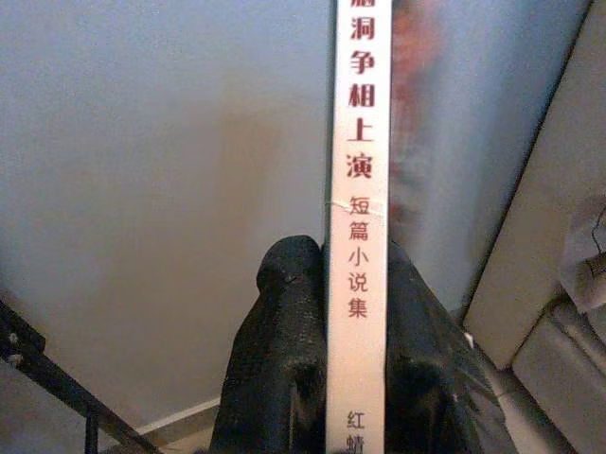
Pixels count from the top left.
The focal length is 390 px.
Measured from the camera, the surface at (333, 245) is 6.4cm away.
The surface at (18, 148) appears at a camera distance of 31.8cm.
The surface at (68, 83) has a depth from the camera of 30.3cm.
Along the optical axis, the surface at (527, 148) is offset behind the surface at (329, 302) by 53.4cm.
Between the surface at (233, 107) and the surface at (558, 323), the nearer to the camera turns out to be the surface at (233, 107).
